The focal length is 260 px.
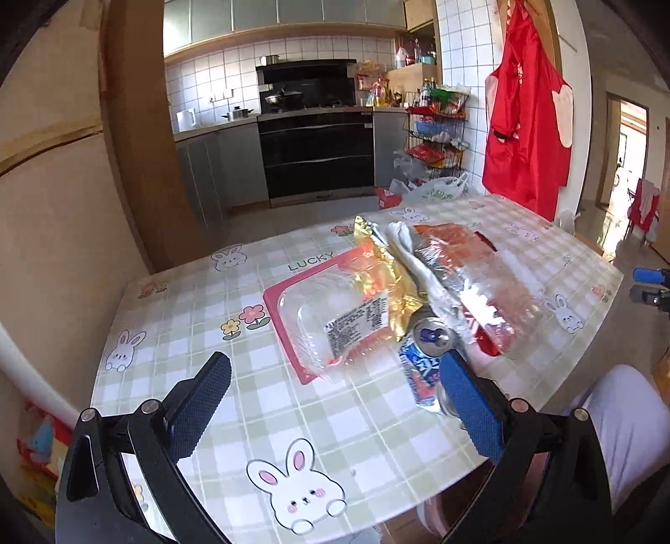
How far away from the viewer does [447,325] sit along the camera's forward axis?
0.940 feet

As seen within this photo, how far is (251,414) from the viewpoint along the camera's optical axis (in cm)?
25.2

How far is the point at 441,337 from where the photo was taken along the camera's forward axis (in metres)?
0.287

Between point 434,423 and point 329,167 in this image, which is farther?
point 329,167

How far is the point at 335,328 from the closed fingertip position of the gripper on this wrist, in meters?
0.105

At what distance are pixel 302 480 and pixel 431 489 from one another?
0.409 feet

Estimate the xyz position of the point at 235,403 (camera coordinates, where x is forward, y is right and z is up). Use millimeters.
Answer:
(263, -114, -147)

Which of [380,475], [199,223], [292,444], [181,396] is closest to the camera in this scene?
[181,396]

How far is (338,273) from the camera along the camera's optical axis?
0.263m

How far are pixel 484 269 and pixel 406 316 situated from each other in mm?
107

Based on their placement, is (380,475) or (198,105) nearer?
(380,475)

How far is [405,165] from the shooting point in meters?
1.637

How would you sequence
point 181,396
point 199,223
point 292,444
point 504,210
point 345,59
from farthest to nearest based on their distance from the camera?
point 345,59 → point 199,223 → point 504,210 → point 292,444 → point 181,396

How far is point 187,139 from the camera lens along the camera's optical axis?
3.388 ft

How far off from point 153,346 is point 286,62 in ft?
8.053

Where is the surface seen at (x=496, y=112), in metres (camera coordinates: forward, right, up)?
(0.773, 0.704, 0.716)

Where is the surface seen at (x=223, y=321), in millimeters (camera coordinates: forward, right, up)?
(376, -171, -68)

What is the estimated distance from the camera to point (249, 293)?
42.8 centimetres

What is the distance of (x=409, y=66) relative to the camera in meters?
1.493

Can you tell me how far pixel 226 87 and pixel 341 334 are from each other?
104.65 inches

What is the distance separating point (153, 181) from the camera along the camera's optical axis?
60.0cm

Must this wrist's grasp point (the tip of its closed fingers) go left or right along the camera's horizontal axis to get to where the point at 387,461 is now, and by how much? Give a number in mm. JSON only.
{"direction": "right", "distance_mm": 53}

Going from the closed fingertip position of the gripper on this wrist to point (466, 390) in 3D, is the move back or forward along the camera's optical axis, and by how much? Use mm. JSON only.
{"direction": "back", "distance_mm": 46}

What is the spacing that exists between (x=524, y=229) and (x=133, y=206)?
111.5 cm

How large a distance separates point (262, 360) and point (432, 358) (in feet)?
0.698

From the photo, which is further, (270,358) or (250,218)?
(250,218)

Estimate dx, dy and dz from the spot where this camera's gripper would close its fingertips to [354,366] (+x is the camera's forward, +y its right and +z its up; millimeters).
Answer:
(170, 27, -73)
